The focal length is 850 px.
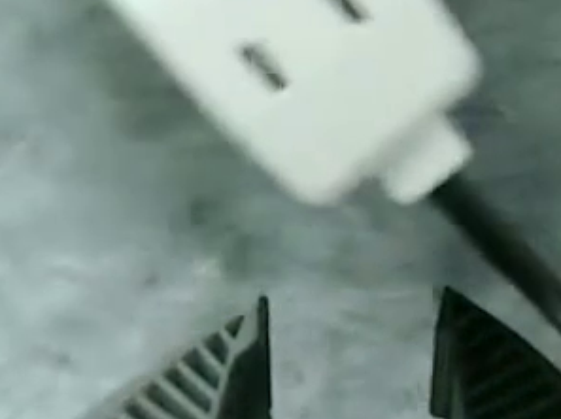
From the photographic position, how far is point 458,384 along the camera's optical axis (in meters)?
0.107

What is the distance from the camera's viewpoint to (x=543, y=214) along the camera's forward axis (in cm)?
12.4

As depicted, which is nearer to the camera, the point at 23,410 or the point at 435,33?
the point at 435,33

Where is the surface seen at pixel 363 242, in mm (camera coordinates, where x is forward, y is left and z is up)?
(129, -13, -5)

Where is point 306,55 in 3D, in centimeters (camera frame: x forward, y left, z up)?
(10.1, -0.3, 1.8)

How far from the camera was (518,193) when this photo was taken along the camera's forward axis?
0.123 meters

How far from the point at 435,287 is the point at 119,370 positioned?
0.173 ft

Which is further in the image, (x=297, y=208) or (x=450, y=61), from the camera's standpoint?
(x=297, y=208)

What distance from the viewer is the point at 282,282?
0.133 meters

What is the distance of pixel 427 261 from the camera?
12.9cm

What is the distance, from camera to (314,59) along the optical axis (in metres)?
0.101

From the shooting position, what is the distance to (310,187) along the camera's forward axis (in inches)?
4.18

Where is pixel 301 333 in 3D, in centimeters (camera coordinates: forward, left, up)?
(13.5, -0.3, -2.0)

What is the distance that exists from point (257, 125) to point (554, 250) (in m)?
0.051

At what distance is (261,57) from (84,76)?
3.7cm

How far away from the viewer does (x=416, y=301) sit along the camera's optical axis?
0.131m

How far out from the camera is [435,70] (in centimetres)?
9.9

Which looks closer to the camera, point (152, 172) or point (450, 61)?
point (450, 61)

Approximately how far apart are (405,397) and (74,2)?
78 millimetres

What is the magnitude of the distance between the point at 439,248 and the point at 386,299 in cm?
1.2
